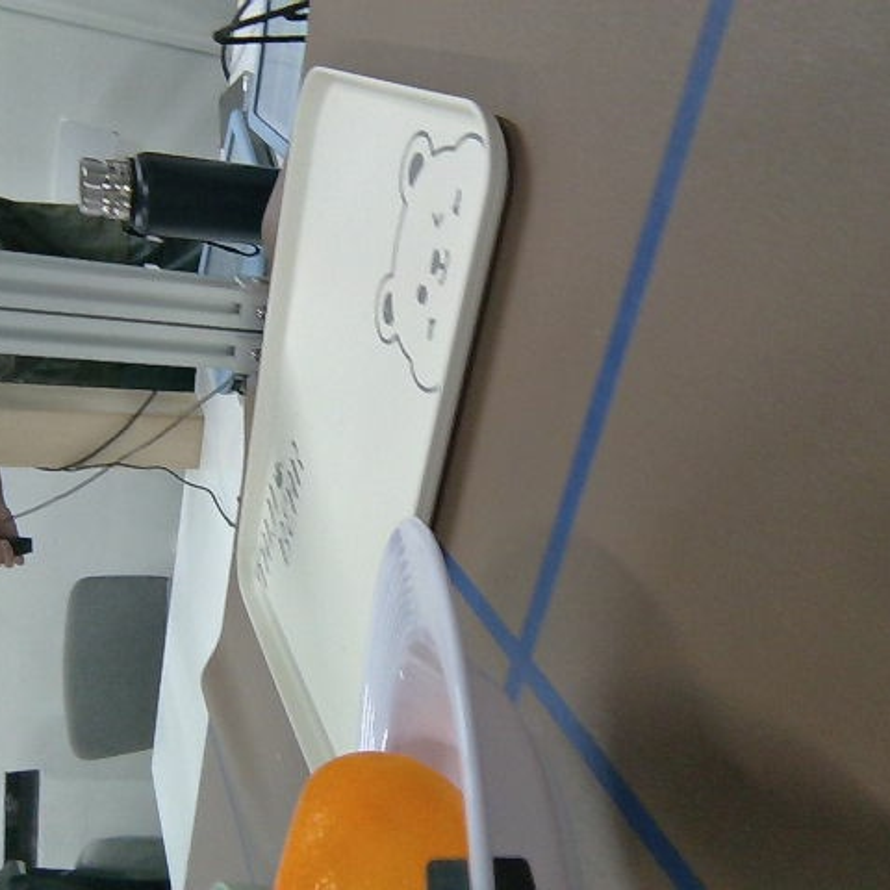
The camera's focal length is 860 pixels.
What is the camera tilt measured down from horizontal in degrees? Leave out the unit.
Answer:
28
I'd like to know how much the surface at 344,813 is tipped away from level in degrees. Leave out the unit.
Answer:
58
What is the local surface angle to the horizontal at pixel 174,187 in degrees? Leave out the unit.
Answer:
87
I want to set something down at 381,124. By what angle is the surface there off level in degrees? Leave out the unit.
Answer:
0
